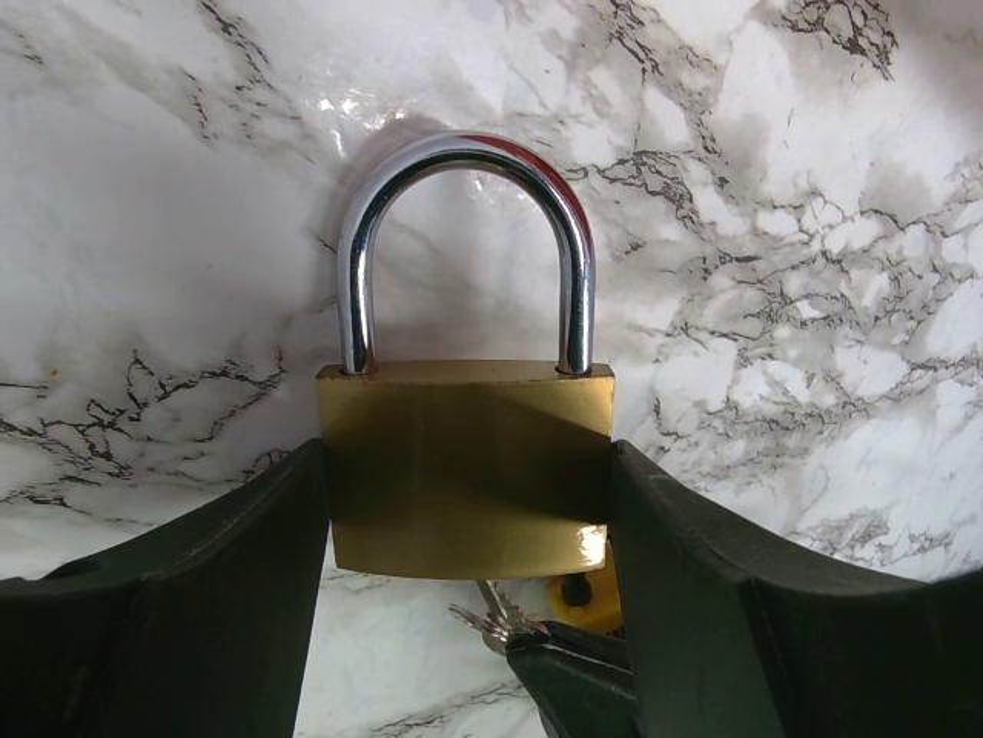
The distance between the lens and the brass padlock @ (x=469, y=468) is 5.3 inches.
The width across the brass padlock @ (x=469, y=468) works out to 2.1 inches.
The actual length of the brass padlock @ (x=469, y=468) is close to 3.9 inches.
